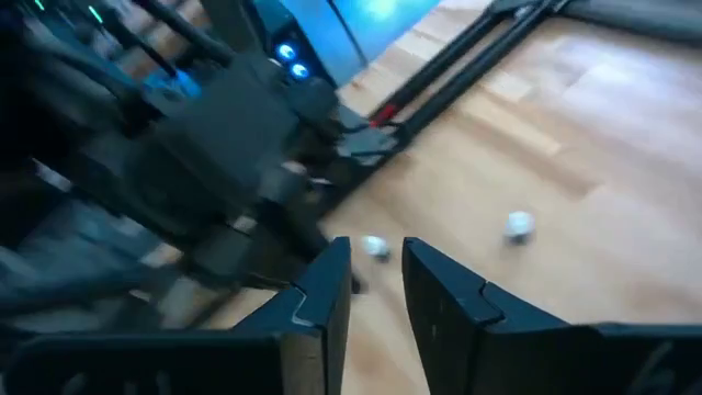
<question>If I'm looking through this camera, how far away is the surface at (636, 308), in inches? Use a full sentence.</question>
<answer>The estimated depth of the surface at (636, 308) from the camera is 11.3 inches.</answer>
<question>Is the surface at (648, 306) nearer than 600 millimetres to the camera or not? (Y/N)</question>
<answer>Y</answer>
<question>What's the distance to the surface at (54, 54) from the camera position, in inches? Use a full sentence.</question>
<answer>Measured from the camera, the surface at (54, 54) is 6.1 inches away.</answer>
